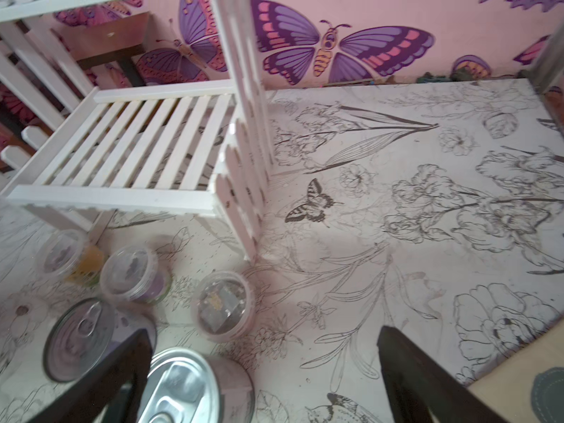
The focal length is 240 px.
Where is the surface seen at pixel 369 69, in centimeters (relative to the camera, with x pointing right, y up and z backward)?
(19.1, 29.0, -53.3)

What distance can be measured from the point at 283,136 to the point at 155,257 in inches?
12.18

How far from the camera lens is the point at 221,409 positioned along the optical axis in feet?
0.549

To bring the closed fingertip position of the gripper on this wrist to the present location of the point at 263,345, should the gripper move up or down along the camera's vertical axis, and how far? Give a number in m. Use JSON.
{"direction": "down", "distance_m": 0.101}

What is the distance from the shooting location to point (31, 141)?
29.3 cm

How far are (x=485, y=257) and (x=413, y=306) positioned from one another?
0.363ft

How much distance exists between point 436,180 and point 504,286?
151 millimetres

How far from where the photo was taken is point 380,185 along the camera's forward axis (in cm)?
38.5

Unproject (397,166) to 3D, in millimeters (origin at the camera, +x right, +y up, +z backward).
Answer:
(185, 68, -399)

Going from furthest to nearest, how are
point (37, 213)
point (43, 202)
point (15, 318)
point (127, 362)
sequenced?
point (15, 318), point (37, 213), point (43, 202), point (127, 362)

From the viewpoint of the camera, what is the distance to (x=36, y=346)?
31.5cm

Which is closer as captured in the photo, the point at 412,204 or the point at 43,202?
the point at 43,202

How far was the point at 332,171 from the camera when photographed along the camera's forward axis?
41.1 cm

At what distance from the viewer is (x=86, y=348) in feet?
0.734

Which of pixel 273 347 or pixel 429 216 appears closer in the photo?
pixel 273 347

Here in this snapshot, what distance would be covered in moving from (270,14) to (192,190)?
433 millimetres

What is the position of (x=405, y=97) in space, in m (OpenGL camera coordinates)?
(0.241, 0.209, -0.483)

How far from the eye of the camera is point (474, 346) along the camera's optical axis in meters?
0.267

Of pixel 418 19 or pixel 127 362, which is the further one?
pixel 418 19

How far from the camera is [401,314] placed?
0.289 m

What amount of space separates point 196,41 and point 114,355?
632mm

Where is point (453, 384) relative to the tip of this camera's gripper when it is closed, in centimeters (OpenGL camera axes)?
(5.3, 0.5, 2.6)

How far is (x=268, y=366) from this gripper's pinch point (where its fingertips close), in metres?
0.215

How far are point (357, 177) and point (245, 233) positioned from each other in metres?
0.213

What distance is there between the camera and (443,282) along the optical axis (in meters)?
0.303

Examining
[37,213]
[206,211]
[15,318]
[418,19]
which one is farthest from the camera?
[418,19]

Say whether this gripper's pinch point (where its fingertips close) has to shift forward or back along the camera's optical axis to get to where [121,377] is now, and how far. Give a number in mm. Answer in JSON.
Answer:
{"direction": "back", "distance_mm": 20}
